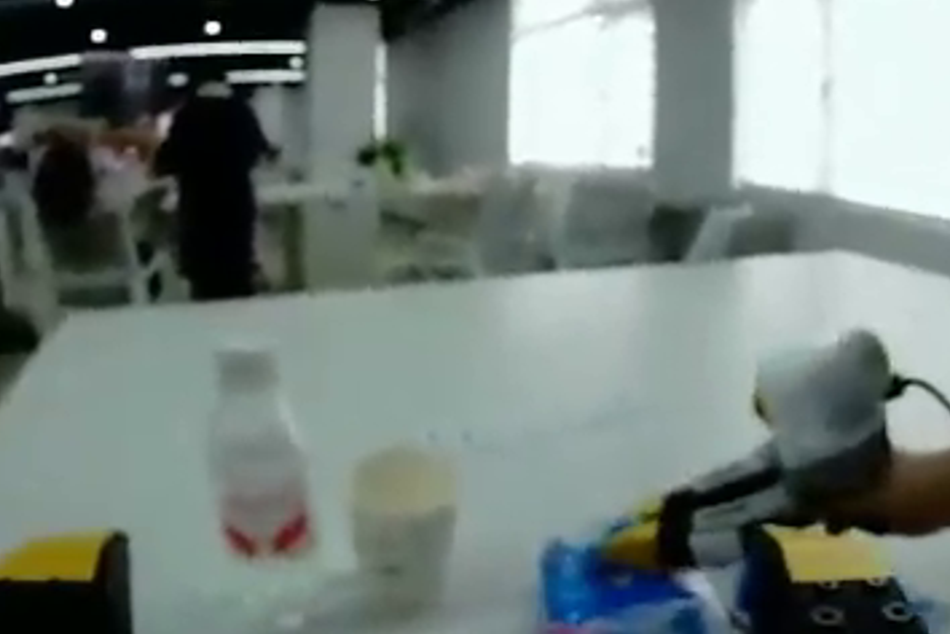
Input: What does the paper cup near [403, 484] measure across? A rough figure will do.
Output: 0.06 metres
